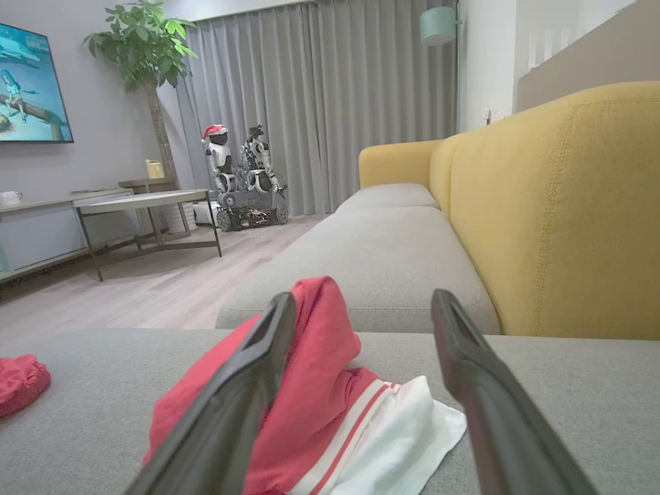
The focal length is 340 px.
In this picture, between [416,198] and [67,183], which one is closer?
[416,198]

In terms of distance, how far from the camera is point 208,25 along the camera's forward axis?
3.753m

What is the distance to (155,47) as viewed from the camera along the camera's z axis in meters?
3.069

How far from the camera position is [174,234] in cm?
330.3

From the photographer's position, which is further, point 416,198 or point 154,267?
point 154,267

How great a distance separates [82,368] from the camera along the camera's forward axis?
432mm

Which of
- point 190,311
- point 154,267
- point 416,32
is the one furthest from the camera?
point 416,32

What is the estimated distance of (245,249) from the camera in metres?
2.611

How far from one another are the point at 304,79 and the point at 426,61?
124.4 cm

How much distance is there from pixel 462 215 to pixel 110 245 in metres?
2.726

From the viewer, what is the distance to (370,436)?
22.2cm

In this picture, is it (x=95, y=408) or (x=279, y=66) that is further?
(x=279, y=66)

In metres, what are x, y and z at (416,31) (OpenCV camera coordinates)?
(0.839, -2.072, 3.337)

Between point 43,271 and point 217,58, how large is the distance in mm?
2651

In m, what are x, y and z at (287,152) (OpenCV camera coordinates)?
(-0.467, -1.035, 3.885)

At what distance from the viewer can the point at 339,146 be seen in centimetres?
375.2

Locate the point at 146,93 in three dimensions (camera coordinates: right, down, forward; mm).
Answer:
(-1745, -1458, 3459)

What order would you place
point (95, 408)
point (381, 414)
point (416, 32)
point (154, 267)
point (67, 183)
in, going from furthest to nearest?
1. point (416, 32)
2. point (67, 183)
3. point (154, 267)
4. point (95, 408)
5. point (381, 414)

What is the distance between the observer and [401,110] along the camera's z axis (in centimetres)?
352.2

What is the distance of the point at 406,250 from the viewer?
829 millimetres

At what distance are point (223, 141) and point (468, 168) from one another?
3217 millimetres

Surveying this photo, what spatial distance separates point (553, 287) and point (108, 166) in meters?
3.376

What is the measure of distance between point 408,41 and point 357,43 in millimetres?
492
